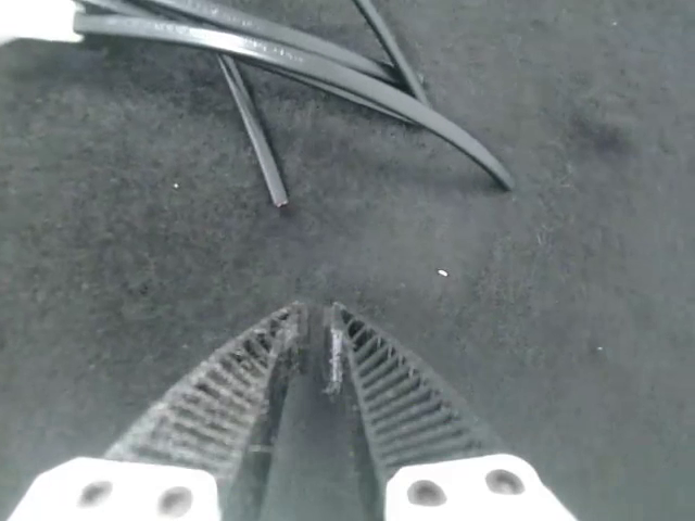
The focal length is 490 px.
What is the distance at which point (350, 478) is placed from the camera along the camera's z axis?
0.435 ft

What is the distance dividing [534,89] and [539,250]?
0.049m

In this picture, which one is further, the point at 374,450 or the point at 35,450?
the point at 35,450

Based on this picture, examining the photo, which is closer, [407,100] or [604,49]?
[407,100]

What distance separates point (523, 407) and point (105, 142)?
13.6 cm

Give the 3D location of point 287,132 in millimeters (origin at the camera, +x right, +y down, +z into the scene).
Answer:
(-15, -34, 138)

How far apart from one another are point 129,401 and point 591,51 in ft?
0.554

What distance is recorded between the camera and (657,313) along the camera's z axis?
0.150 meters

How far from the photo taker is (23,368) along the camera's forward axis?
0.123 metres

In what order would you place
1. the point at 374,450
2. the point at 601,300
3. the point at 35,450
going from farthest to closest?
the point at 601,300, the point at 35,450, the point at 374,450

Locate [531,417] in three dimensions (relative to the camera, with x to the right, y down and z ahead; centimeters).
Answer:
(5.4, 4.7, 14.2)

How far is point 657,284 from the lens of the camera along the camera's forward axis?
15.1cm

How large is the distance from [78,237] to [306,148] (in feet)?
0.210

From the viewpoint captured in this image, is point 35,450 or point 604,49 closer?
point 35,450

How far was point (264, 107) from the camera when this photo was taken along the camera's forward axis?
0.138 metres

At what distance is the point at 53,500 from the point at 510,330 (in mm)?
116

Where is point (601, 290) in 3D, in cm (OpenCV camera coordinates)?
(7.8, 1.1, 14.8)

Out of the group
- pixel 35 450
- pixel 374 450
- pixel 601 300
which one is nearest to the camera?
pixel 374 450

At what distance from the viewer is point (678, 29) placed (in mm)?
161

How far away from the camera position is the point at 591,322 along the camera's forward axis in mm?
147

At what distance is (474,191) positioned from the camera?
5.71 inches

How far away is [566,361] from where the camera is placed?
0.474 feet

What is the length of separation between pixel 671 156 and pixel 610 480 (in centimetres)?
10.1
